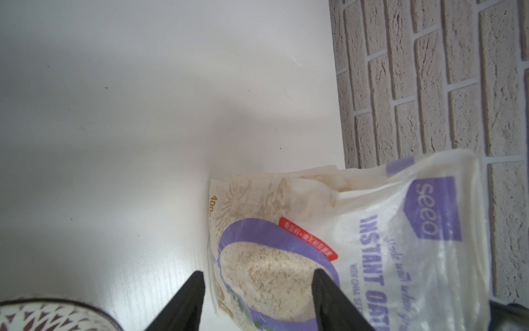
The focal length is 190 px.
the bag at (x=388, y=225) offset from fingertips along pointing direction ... 0.5 inches
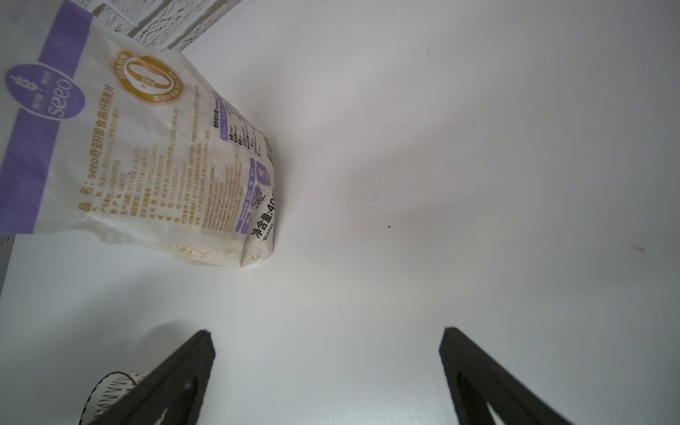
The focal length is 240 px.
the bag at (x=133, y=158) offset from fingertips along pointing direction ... 3.6 inches
